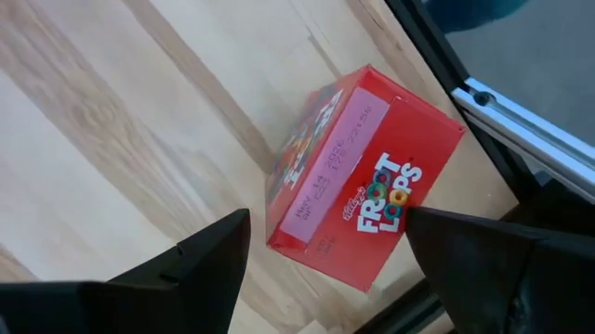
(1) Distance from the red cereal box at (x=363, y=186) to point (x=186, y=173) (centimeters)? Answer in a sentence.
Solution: I'd say 15.3 centimeters.
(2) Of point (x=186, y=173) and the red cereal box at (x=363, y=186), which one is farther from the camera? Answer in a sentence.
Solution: Point (x=186, y=173) is further away.
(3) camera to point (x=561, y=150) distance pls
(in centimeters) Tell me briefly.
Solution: About 18.3 centimeters.
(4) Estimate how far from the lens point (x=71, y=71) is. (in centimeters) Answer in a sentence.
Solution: The depth is 19.8 centimeters.
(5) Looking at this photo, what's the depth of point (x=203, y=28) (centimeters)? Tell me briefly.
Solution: Maybe 20.2 centimeters.
